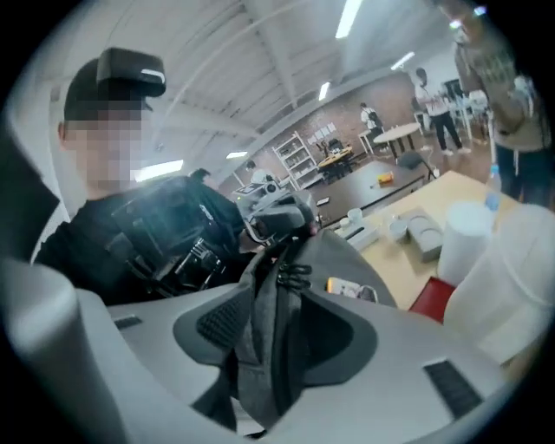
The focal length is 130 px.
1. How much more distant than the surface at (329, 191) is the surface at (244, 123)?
1.8 meters
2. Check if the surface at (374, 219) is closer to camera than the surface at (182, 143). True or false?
true
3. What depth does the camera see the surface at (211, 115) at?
2.0 meters
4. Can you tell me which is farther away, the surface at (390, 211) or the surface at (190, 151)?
the surface at (190, 151)
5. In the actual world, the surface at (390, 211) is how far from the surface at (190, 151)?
3.6 meters
